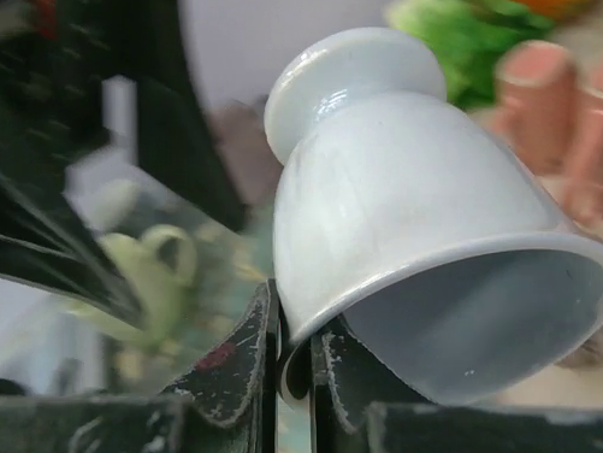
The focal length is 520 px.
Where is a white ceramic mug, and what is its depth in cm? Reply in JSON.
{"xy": [431, 246], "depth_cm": 10.1}
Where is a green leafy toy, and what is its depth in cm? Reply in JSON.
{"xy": [449, 9], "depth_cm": 45.2}
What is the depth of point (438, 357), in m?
0.159
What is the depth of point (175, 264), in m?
0.569
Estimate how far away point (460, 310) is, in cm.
16.1
